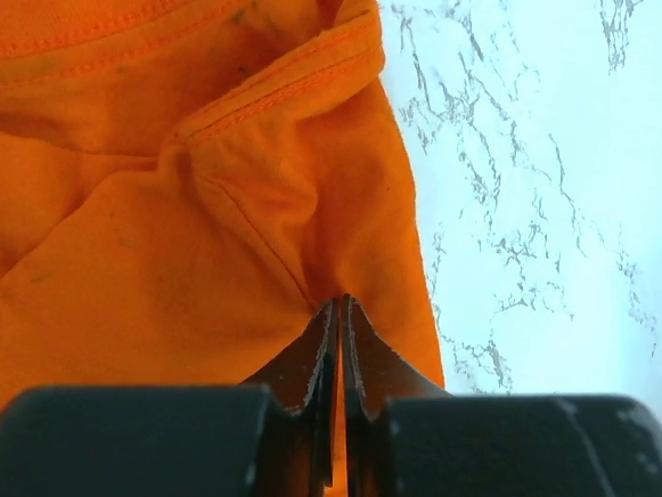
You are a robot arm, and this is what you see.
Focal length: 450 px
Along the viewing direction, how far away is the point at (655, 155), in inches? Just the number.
9.0

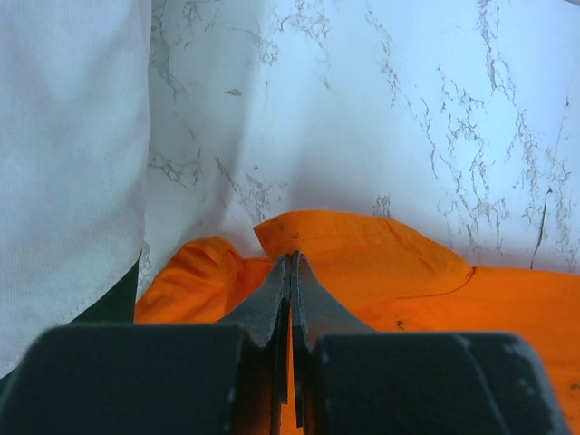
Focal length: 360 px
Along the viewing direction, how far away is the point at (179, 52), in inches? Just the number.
10.9

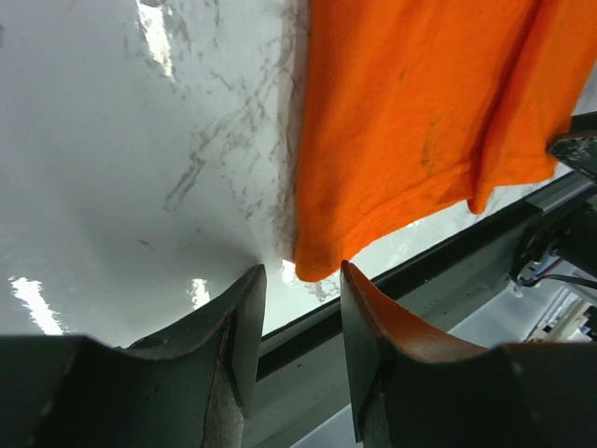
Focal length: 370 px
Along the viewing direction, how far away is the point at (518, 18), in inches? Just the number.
6.0

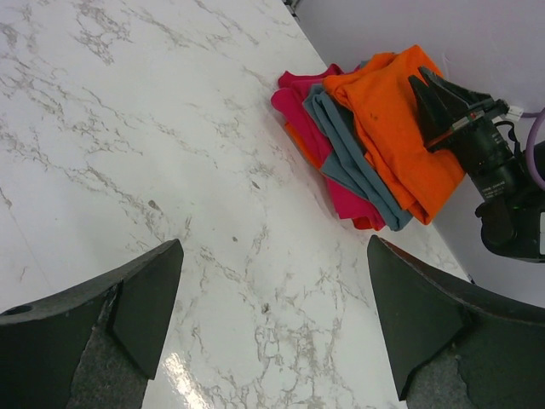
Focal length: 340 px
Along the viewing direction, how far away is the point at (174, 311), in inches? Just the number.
12.6

